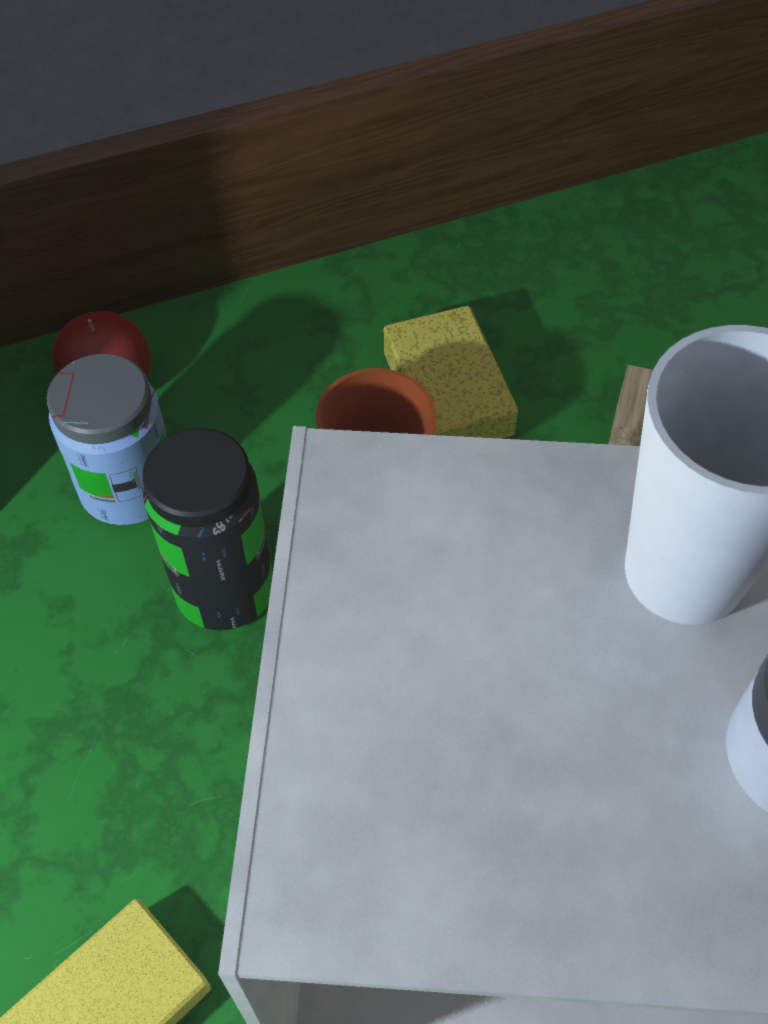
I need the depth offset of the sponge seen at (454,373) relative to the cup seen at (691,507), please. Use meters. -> about 0.455 meters
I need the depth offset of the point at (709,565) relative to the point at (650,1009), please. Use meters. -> about -0.227 meters
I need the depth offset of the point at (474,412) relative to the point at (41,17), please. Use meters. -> about -1.484 meters
